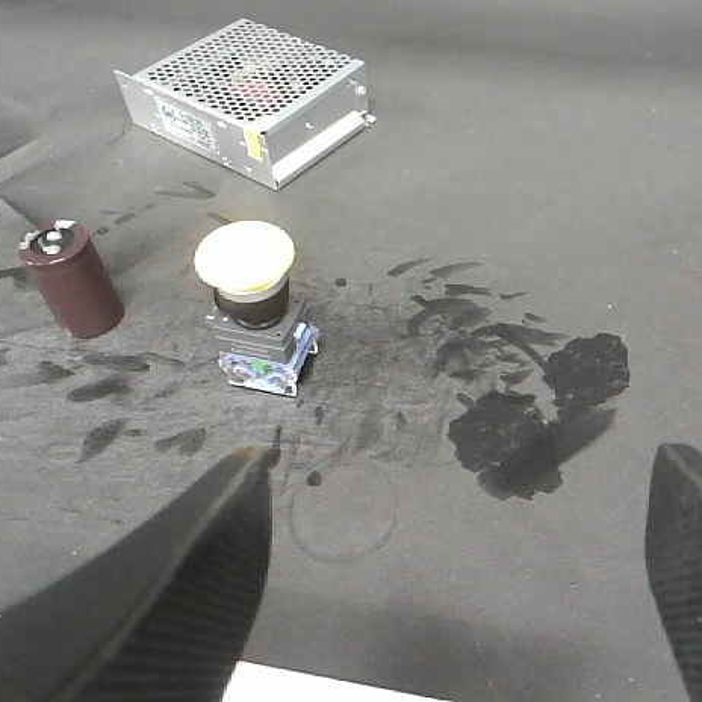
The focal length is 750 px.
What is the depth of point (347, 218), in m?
0.43
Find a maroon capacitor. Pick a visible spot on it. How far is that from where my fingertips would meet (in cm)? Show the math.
Where the fingertips would meet: pixel (460, 500), depth ≈ 12.0 cm
Maroon capacitor: pixel (59, 254), depth ≈ 33.5 cm
Forward = object depth − fingertip depth = 33.5 − 12.0 = 21.5 cm
Right of the fingertips ≈ -17.7 cm
Down from the fingertips ≈ -5.6 cm
Straight-line distance = √(forward² + right² + down²) = √(21.5² + (-17.7)² + (-5.6)²) = 28.4 cm
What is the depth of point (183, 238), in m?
0.42
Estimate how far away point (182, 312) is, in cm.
38.0
